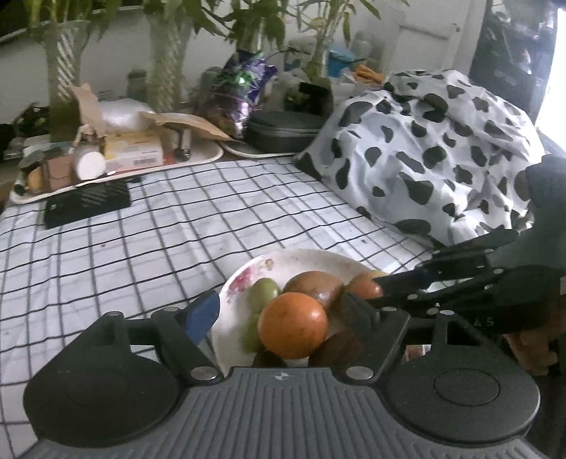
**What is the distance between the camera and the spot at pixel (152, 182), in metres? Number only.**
0.388

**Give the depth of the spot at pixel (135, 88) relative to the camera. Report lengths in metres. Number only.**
0.684

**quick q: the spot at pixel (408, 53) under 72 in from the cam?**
yes

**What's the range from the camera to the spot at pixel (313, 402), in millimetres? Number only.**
50

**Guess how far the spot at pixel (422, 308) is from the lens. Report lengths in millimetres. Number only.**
146

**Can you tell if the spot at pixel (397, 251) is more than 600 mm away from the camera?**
no

